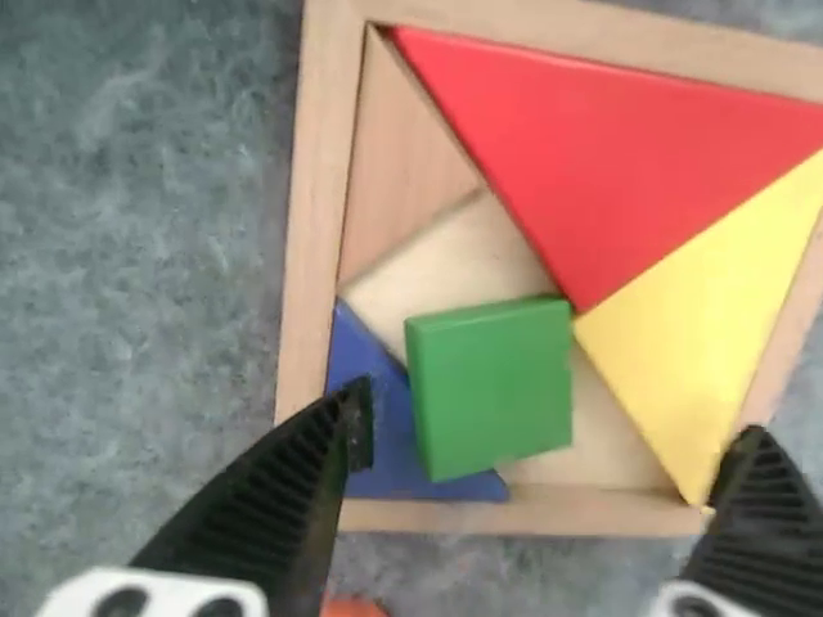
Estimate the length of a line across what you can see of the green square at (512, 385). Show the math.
True size ~ 3.6 cm
Opposite edges: (413, 398), (570, 378)
Size in pixels = sqrt((570 - 413)**2 + (398 - 378)**2) = 158 px
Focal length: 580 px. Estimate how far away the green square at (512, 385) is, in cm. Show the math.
Distance = focal length * true size / size in pixels = 580 * 3.6 / 158 = 13.2 cm
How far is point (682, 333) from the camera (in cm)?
13.7
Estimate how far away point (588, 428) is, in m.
0.159
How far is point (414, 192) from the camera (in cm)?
12.3
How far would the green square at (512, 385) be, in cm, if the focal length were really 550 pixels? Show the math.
Distance = focal length * true size / size in pixels = 550 * 3.6 / 158 = 12.5 cm
